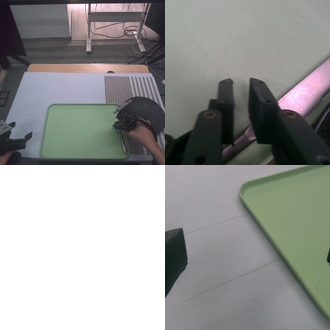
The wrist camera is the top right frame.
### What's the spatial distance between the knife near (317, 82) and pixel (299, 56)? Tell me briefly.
About 25 millimetres.

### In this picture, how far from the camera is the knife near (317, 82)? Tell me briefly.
Depth: 121 millimetres.

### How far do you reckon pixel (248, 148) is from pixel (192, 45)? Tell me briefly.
Approximately 96 millimetres.

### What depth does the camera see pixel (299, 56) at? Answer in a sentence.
It's 128 millimetres away.

